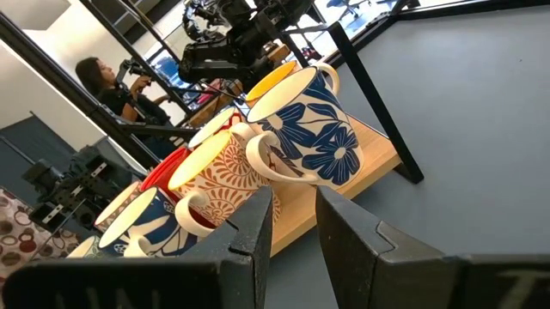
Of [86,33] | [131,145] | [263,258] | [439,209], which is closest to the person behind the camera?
[263,258]

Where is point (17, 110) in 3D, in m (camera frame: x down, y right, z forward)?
(-0.424, -2.400, 2.593)

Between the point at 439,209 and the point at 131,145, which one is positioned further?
the point at 131,145

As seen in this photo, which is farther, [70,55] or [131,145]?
[70,55]

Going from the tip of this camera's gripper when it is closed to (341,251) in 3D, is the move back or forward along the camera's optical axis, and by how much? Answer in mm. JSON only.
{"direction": "back", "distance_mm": 29}

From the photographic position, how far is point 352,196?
0.925ft

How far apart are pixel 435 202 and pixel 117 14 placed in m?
4.09

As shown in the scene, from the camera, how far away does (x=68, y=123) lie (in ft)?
9.23

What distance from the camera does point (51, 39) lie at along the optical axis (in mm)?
3318

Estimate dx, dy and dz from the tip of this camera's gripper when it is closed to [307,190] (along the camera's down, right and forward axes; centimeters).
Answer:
(2.0, 2.6, 20.2)

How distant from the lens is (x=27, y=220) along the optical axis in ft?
6.33

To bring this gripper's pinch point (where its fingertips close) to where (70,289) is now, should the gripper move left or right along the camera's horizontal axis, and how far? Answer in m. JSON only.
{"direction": "left", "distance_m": 0.035}

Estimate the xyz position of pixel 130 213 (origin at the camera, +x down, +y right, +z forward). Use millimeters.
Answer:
(60, -148, 287)

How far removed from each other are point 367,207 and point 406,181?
0.05 metres

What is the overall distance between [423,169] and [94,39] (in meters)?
4.12

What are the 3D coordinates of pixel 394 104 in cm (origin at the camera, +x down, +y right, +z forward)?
(-7.5, 17.8, 41.0)

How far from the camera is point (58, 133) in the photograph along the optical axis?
277.0 cm

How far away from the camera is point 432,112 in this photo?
0.35 metres

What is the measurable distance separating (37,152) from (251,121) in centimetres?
297.0

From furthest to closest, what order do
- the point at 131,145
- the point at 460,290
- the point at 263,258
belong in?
the point at 131,145
the point at 263,258
the point at 460,290

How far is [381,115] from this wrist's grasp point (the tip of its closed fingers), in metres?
0.17

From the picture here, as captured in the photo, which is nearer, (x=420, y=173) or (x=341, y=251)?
(x=341, y=251)

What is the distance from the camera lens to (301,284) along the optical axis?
0.901ft

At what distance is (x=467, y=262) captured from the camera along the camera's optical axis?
0.127 ft

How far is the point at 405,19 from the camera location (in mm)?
646

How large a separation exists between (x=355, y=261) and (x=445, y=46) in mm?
492

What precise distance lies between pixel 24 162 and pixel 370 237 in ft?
9.84
